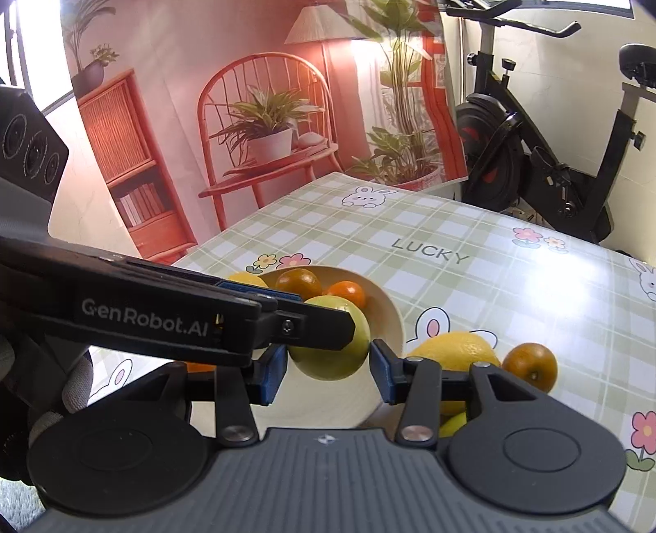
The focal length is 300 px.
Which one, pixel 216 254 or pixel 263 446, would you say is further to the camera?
pixel 216 254

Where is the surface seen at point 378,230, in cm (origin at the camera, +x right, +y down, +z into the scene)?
(6.9, -5.2, 39.2)

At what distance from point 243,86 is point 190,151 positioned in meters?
0.233

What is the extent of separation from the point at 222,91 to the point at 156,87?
18.7cm

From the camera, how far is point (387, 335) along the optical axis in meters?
0.226

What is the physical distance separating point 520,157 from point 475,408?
1.120 meters

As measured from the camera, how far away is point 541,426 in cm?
4.8

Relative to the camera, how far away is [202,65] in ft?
2.081

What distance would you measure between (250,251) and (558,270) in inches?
15.11

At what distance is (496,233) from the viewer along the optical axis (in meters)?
0.339

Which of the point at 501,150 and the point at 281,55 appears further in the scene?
the point at 501,150

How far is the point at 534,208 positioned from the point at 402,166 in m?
0.521

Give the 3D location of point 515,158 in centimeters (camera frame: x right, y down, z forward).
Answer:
(67.0, -39.4, 88.2)

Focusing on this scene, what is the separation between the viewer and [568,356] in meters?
0.184

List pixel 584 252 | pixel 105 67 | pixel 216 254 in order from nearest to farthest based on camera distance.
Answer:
pixel 584 252
pixel 216 254
pixel 105 67

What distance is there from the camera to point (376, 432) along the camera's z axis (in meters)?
0.056

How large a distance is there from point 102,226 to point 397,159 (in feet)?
3.993

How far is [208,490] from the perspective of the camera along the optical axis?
0.127 feet

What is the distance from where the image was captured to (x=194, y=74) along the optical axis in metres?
0.639

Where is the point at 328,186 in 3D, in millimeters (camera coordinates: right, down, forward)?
(5, -153, 548)

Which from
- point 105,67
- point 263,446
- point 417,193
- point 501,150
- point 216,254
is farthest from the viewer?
point 501,150

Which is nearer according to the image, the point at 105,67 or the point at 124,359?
the point at 124,359

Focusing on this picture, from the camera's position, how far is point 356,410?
0.187 m
